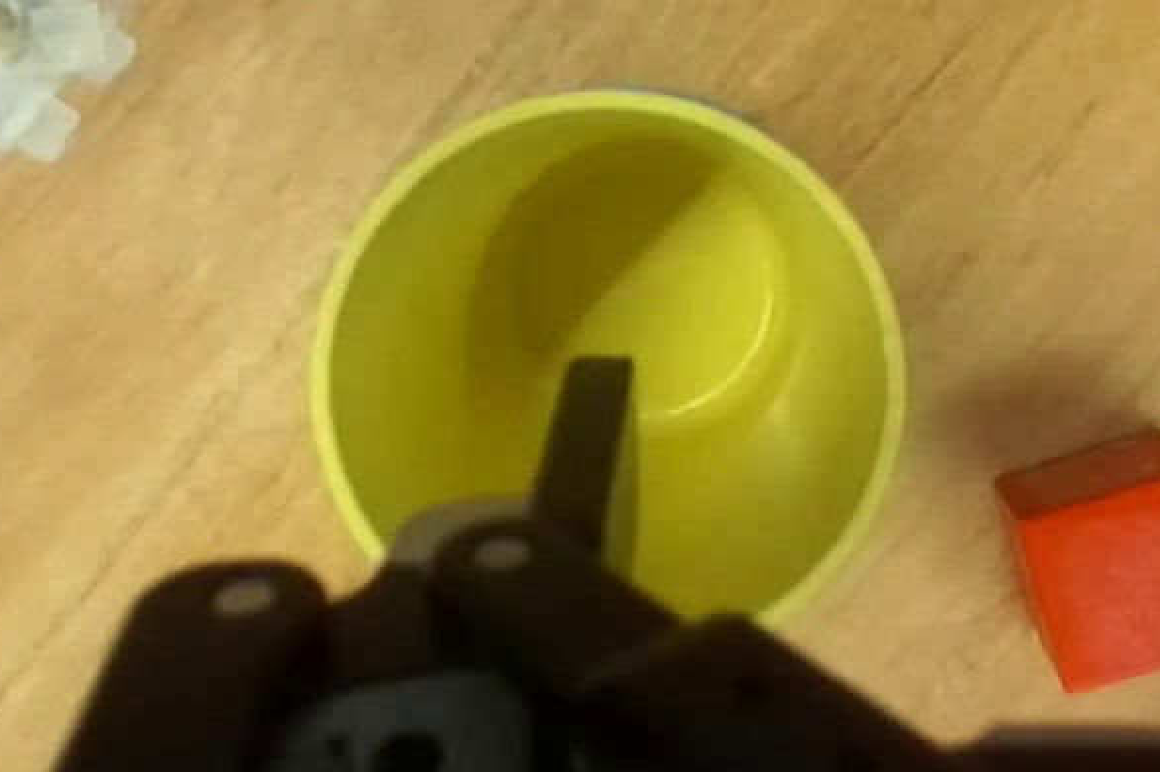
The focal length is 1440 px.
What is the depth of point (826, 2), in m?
0.285
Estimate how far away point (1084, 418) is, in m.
0.298
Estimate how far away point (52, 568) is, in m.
0.300
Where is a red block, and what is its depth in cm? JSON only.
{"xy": [1129, 564], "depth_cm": 26.7}
